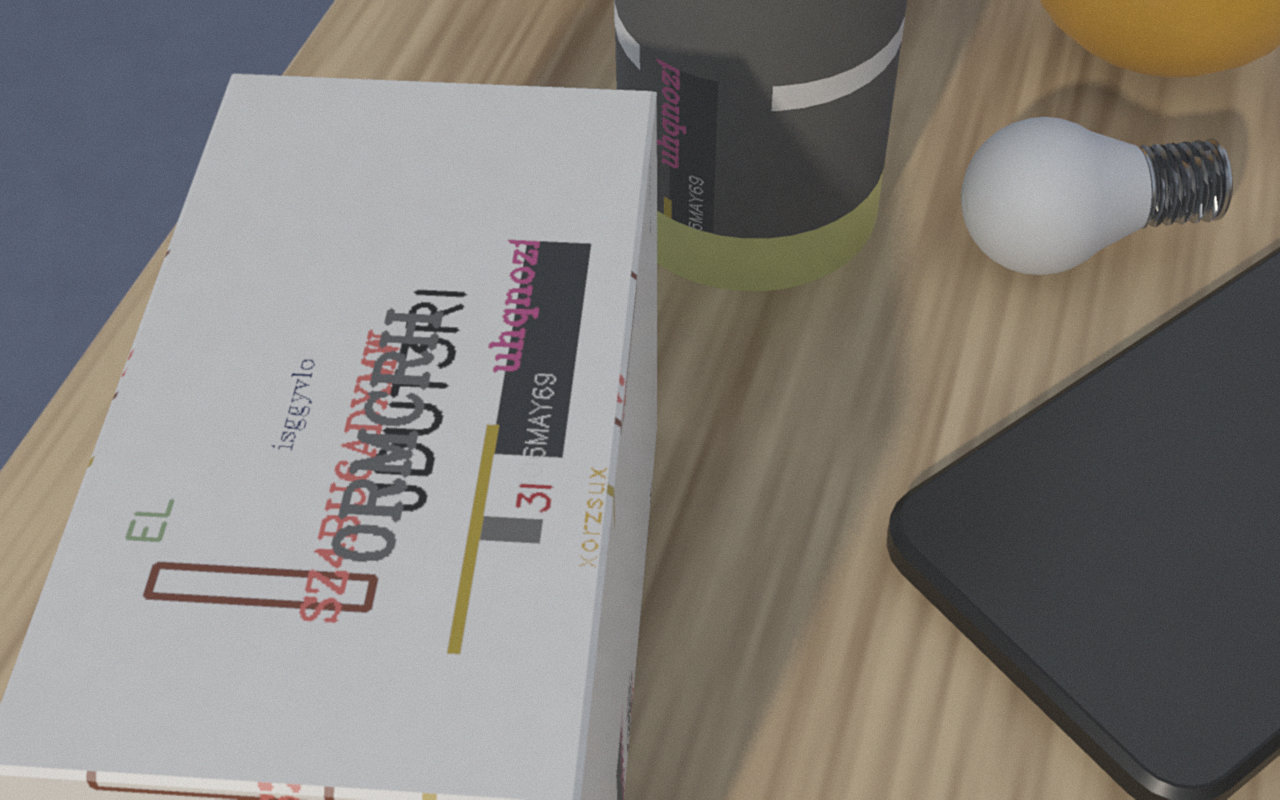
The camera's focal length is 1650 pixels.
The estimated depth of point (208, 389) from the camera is 21.3 cm.
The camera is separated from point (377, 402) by 21.1 cm.
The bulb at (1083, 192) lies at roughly 31.6 cm from the camera.
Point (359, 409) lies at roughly 21.1 cm from the camera.
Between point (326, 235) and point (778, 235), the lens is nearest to point (326, 235).
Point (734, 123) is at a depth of 30.4 cm.
